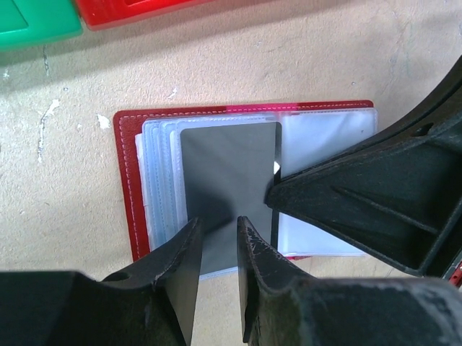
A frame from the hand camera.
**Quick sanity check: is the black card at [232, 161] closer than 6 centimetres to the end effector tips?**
yep

